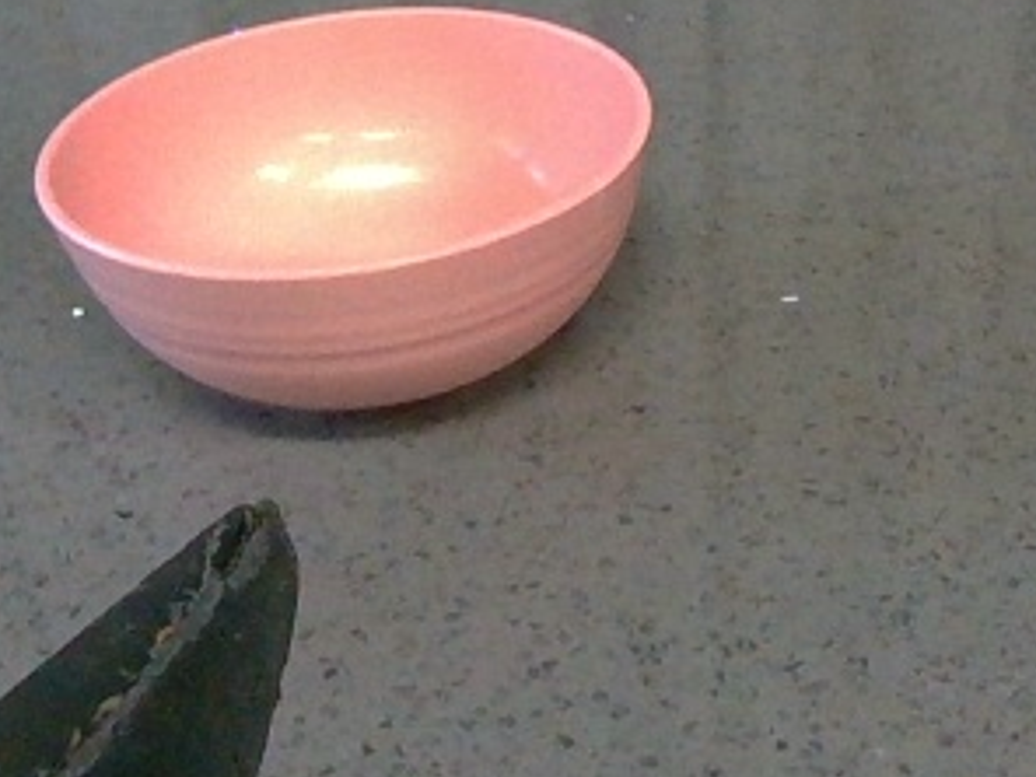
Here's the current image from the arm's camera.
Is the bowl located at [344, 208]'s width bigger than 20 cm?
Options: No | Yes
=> No
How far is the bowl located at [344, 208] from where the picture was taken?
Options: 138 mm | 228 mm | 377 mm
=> 377 mm
